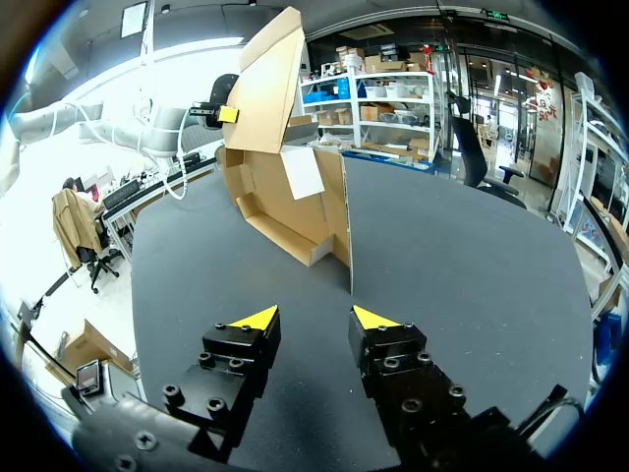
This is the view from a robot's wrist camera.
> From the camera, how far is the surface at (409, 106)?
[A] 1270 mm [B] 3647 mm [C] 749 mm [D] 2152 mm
[D] 2152 mm
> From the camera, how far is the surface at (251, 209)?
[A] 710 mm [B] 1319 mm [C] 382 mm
[C] 382 mm
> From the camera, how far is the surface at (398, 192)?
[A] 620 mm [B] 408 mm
[B] 408 mm
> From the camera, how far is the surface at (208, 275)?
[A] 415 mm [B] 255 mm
[B] 255 mm
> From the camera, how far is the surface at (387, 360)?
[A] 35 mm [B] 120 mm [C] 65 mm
[C] 65 mm
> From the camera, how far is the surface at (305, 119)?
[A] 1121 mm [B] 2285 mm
[B] 2285 mm
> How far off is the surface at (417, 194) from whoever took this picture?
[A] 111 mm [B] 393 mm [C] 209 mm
[B] 393 mm
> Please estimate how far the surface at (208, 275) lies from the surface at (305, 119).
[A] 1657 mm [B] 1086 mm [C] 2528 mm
[C] 2528 mm
